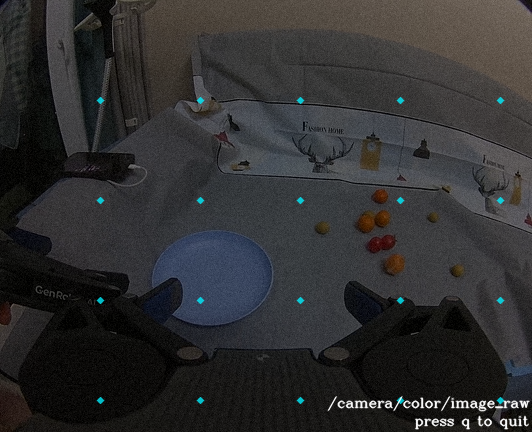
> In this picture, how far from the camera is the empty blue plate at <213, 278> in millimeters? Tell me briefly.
Roughly 408 millimeters from the viewpoint.
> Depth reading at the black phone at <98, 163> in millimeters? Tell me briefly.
Roughly 379 millimeters.
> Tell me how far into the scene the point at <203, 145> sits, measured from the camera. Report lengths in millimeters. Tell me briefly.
Roughly 578 millimeters from the viewpoint.
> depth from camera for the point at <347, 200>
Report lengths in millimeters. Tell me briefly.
603 millimeters or so.
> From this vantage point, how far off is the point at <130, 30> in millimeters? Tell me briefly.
Around 678 millimeters.
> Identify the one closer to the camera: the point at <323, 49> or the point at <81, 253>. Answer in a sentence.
The point at <81, 253> sits closer.
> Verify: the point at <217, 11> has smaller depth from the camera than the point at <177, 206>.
no
